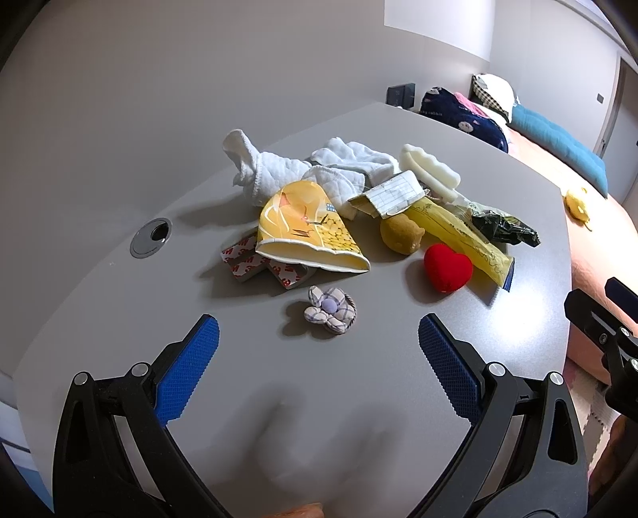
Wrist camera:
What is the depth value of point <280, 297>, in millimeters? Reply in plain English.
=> The scene depth at point <280, 297> is 204 millimetres.
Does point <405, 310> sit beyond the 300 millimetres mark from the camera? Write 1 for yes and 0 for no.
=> 0
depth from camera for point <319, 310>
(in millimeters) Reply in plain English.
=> From the look of it, point <319, 310> is 182 millimetres from the camera.
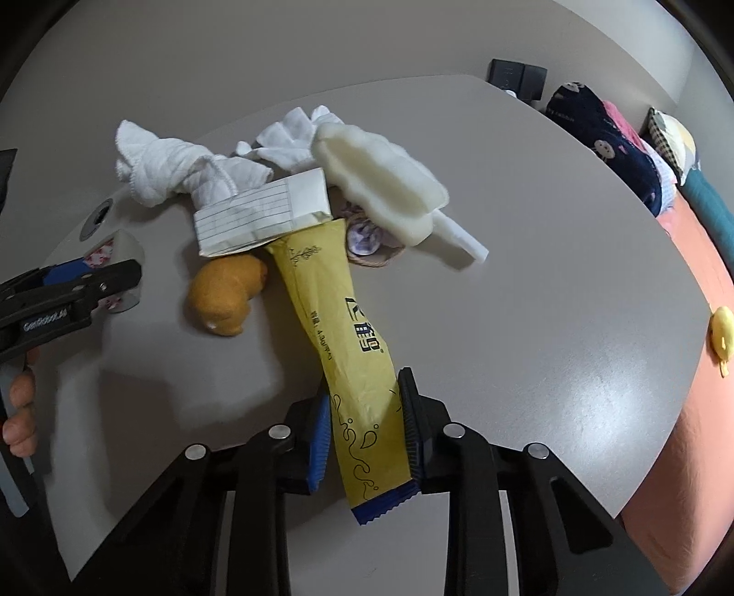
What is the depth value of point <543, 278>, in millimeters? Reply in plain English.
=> The scene depth at point <543, 278> is 153 millimetres.
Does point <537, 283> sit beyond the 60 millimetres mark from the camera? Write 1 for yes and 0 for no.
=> 1
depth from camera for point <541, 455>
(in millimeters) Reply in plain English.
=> From the look of it, point <541, 455> is 61 millimetres from the camera.
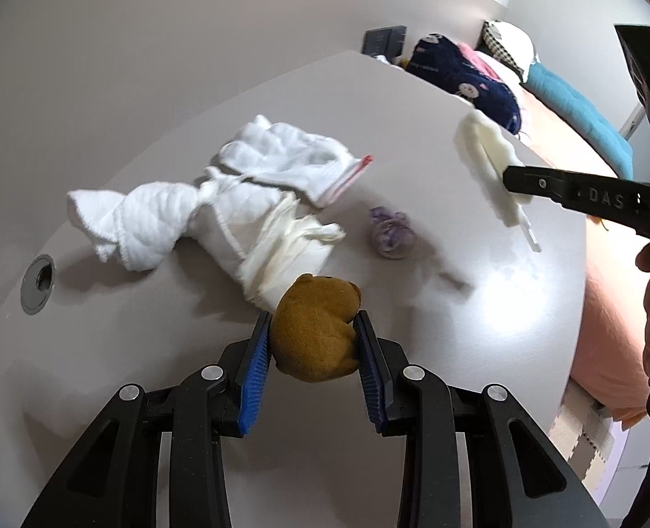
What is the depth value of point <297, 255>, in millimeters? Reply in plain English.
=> The scene depth at point <297, 255> is 171 millimetres.
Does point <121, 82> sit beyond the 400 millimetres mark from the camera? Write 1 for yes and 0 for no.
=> 0
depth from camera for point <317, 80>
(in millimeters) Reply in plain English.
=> From the look of it, point <317, 80> is 337 millimetres from the camera.
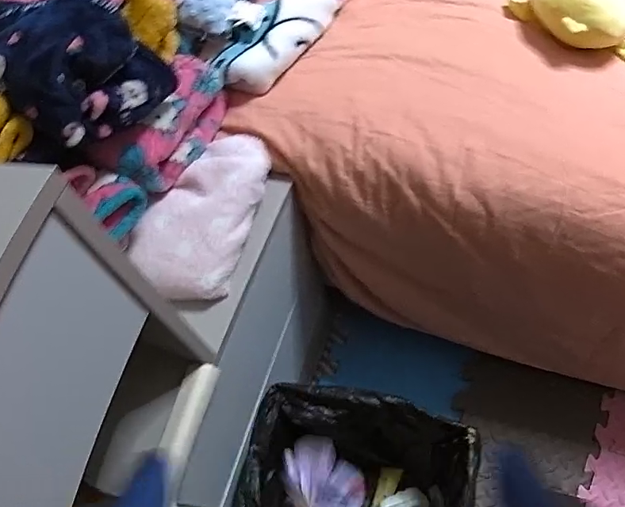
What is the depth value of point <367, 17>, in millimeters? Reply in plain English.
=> The scene depth at point <367, 17> is 776 millimetres.
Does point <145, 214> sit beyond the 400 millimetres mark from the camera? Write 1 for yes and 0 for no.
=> 1
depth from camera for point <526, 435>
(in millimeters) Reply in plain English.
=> From the look of it, point <526, 435> is 809 millimetres from the camera.
